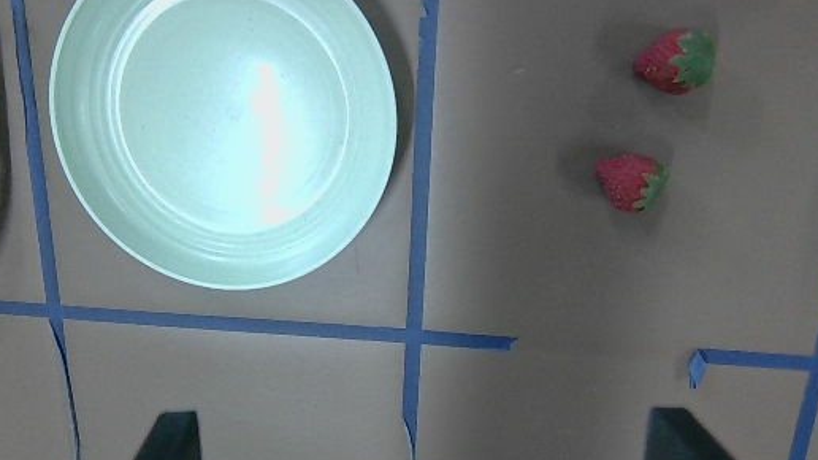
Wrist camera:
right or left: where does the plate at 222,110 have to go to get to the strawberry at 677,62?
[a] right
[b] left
a
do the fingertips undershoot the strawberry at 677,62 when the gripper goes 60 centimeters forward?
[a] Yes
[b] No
b
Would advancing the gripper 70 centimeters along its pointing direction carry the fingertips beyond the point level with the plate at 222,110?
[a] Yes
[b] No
a
